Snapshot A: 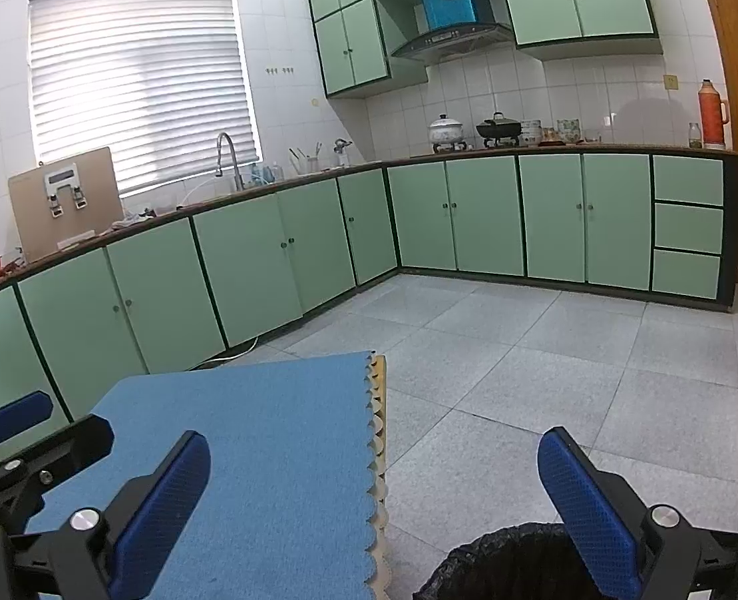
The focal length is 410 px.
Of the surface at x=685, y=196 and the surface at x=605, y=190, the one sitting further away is the surface at x=605, y=190.
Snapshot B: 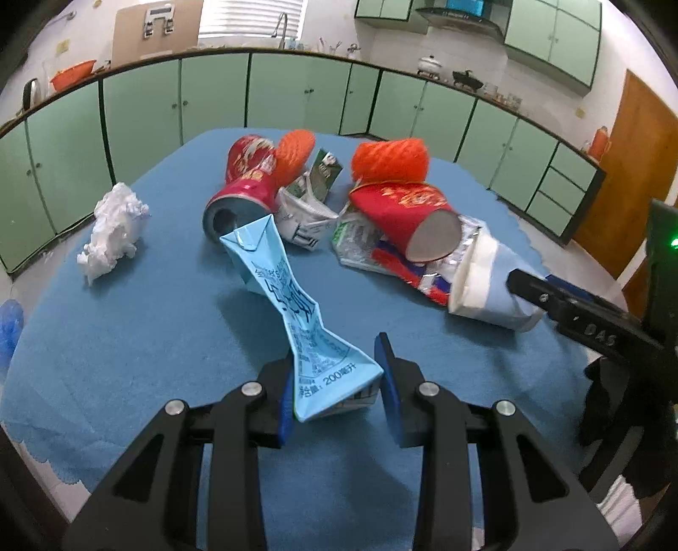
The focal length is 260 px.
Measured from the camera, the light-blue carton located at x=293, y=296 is 0.13 metres away.
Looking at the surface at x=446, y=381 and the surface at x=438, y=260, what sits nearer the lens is the surface at x=446, y=381.
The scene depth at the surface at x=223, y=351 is 0.14 metres.
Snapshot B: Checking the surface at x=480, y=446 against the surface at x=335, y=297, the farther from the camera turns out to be the surface at x=335, y=297.
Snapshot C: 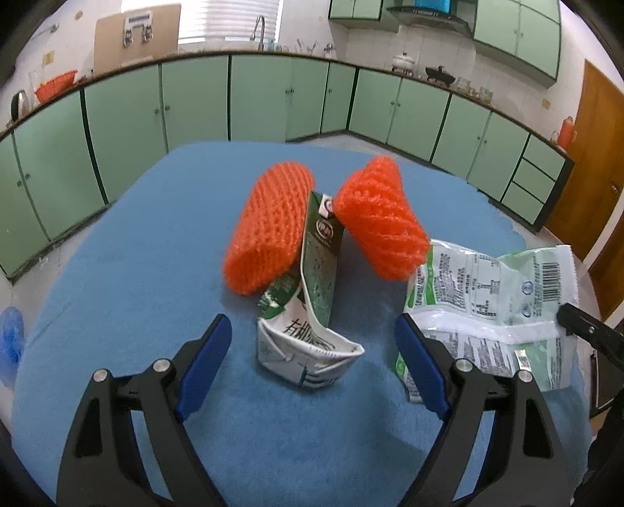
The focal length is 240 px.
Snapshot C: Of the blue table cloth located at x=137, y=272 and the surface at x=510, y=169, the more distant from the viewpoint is the surface at x=510, y=169.
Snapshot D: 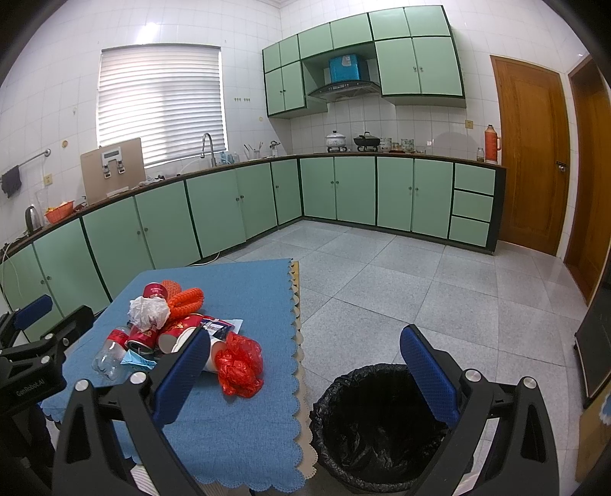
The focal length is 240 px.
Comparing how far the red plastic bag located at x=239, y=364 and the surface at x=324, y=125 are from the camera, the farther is the surface at x=324, y=125.
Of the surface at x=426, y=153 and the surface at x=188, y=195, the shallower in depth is the surface at x=188, y=195.
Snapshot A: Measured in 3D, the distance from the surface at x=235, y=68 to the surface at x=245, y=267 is 1.43 metres.
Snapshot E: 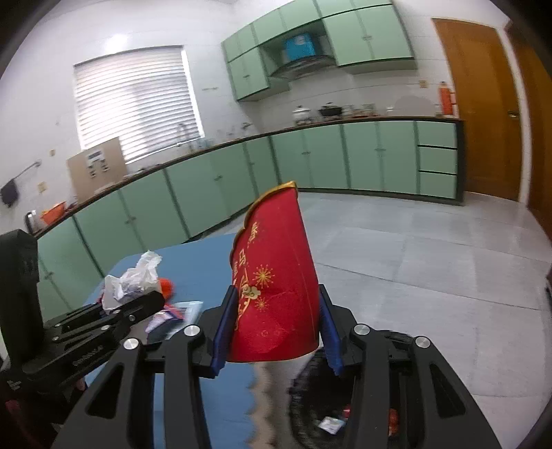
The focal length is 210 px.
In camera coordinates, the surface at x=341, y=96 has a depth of 2.04 metres.
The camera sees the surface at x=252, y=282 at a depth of 0.09 metres.
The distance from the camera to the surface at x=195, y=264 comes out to 0.49 metres.
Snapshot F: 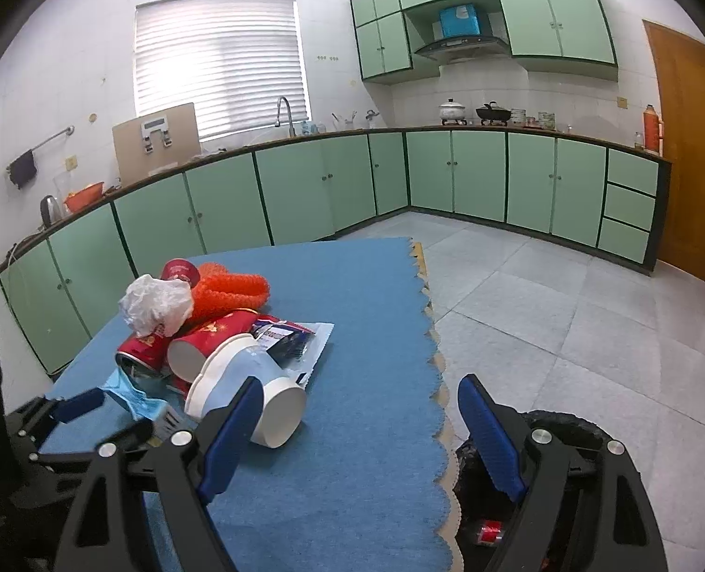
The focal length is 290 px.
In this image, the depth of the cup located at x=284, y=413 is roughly 0.18 metres.
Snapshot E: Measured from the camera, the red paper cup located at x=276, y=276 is 0.09 metres away.
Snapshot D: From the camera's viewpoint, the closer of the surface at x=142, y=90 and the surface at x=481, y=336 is the surface at x=481, y=336.
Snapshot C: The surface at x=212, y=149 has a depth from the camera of 0.36 metres.
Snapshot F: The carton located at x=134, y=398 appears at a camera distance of 0.18 metres.
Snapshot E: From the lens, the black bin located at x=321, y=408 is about 0.39 metres away.
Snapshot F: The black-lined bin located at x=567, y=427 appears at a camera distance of 0.32 metres.
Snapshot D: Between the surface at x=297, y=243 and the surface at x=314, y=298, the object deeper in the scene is the surface at x=297, y=243.
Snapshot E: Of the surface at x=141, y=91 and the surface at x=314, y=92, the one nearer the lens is the surface at x=141, y=91.
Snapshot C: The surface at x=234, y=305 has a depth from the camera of 0.15 metres.
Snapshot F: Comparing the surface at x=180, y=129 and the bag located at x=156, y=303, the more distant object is the surface at x=180, y=129.
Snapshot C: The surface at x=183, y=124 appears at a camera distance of 1.07 metres.
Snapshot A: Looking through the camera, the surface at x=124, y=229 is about 1.53 metres away.
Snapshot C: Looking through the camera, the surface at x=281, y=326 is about 0.11 metres away.
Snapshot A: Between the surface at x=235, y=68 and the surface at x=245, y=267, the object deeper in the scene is the surface at x=235, y=68.
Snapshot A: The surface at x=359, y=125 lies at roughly 3.12 metres from the camera.
